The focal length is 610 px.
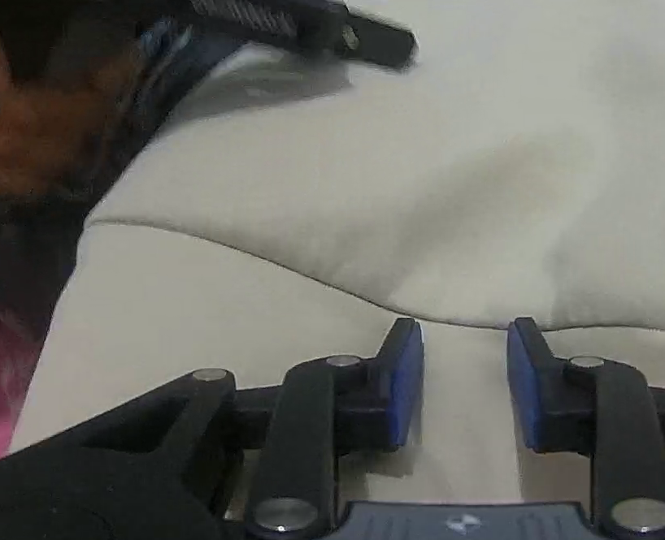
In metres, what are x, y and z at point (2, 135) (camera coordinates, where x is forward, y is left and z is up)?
(0.187, 0.119, 0.042)

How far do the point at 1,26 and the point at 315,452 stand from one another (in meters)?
0.167

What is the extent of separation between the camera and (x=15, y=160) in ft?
0.643

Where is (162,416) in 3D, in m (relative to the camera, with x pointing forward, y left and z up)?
(0.087, 0.026, -0.022)

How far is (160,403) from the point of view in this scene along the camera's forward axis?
0.287 ft

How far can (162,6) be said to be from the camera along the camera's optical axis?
15.9cm

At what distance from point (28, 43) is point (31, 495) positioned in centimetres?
15.5

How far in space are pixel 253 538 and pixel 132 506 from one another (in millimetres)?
14

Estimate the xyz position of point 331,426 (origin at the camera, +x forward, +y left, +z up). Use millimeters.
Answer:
(79, 1, -21)

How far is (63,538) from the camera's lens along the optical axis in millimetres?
56

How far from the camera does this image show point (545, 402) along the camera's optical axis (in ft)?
0.285

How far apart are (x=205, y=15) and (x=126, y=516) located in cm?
14.6

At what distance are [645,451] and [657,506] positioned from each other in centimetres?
1.1

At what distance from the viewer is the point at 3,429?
34.8 cm

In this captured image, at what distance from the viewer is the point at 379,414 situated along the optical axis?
3.39 inches

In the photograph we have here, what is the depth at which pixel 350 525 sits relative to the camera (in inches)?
2.40

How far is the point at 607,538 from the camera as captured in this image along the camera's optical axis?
0.175 feet
